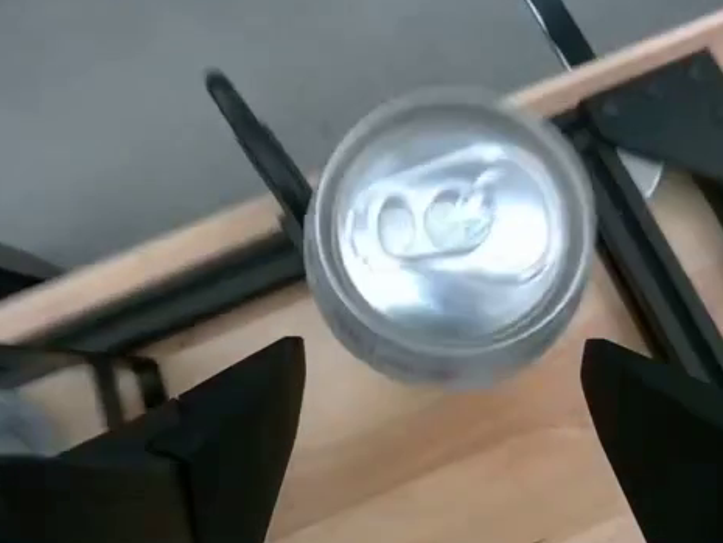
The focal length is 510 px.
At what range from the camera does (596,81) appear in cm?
20.7

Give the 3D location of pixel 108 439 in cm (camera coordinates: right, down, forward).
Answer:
(-3.2, 2.1, 6.5)

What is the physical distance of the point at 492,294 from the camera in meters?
0.110

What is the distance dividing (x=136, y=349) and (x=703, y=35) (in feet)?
0.913

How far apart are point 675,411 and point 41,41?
1.565m

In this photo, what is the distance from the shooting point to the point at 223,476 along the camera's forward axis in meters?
0.070

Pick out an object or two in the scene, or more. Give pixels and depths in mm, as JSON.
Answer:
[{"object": "standing can", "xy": [450, 232], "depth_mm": 112}]

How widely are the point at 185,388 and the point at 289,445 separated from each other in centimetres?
13.5

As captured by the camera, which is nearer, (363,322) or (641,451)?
(641,451)

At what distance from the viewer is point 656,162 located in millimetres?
186

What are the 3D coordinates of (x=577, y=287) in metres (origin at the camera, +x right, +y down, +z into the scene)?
(0.048, 0.003, 0.108)

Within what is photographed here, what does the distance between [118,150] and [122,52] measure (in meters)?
0.253

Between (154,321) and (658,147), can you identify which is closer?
(658,147)

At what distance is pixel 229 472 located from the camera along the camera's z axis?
7.3 centimetres

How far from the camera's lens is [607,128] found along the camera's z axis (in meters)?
0.188

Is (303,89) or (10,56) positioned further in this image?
(10,56)

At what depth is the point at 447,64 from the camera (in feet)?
3.580

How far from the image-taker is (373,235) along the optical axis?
0.114m
